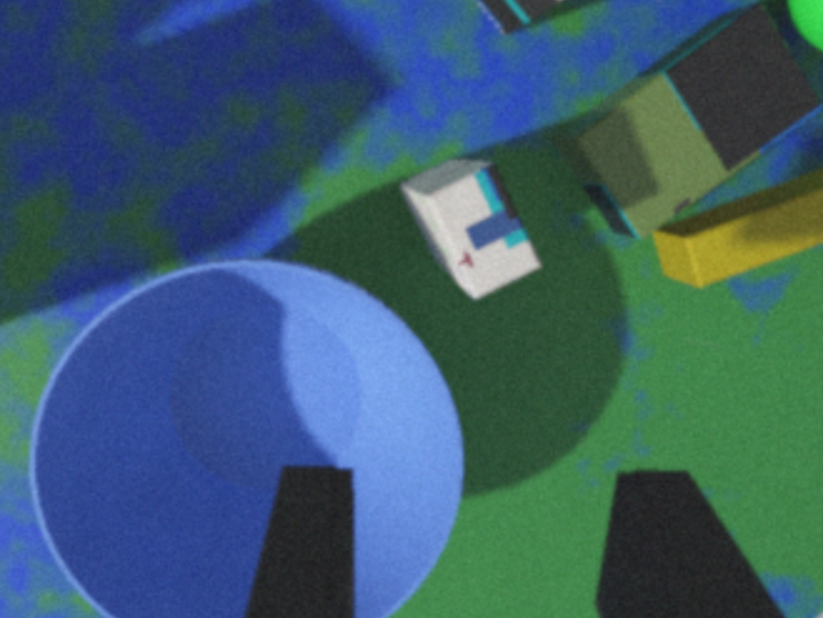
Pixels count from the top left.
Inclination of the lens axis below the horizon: 76°
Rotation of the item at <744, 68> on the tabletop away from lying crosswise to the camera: 36°
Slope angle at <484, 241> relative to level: 0°
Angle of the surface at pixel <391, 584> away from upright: 6°
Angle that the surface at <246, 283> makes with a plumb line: 30°
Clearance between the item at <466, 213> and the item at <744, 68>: 31 mm
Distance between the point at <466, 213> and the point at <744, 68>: 100 mm
